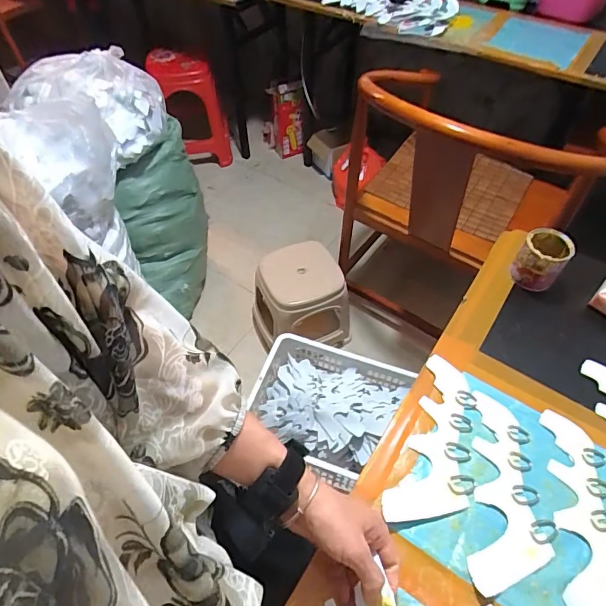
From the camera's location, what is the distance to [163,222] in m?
1.255

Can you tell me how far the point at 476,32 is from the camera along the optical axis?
49.16 inches

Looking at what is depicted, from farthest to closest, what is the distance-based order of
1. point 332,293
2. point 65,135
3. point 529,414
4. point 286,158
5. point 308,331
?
point 286,158
point 308,331
point 332,293
point 65,135
point 529,414

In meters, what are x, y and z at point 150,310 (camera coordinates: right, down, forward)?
(-0.125, 0.006, 0.343)

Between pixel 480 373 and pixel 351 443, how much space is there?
540 millimetres

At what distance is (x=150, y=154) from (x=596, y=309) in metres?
1.088

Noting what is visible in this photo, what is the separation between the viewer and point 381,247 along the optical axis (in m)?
1.566

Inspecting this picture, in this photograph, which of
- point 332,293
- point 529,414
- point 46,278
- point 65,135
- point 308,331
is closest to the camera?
point 46,278

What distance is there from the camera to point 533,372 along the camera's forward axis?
21.91 inches

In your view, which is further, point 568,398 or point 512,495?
point 568,398

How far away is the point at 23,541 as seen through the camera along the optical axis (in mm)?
147

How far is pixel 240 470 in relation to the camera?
36.0 cm

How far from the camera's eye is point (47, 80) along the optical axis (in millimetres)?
1066

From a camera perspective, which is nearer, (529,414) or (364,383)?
(529,414)

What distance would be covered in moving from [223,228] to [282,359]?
80.1 centimetres

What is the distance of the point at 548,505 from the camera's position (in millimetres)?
461

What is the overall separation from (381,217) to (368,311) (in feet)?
1.269

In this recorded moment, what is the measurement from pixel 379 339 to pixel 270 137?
3.877ft

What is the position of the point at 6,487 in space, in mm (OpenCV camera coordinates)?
(-104, 64, 147)

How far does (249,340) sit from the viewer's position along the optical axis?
4.788 feet

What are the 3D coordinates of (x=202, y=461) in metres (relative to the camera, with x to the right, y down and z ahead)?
(-0.084, 0.131, 0.349)

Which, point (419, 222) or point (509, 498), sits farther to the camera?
point (419, 222)

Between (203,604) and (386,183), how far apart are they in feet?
3.776
